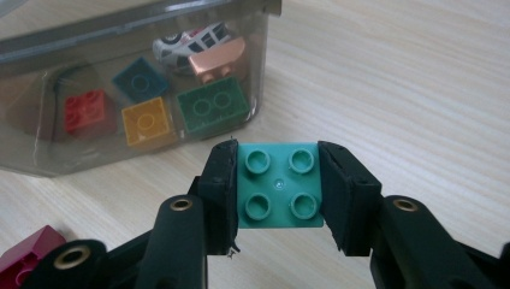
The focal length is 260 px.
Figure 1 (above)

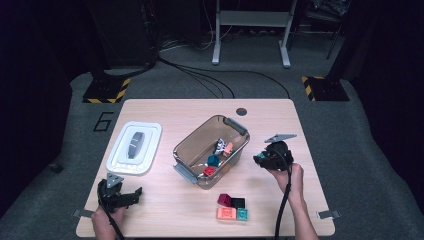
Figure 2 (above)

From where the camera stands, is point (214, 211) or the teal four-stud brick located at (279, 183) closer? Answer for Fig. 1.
point (214, 211)
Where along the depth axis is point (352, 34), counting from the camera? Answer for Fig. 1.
approximately 251 millimetres
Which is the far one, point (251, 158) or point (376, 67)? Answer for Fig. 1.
point (376, 67)
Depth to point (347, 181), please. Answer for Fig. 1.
approximately 74 millimetres
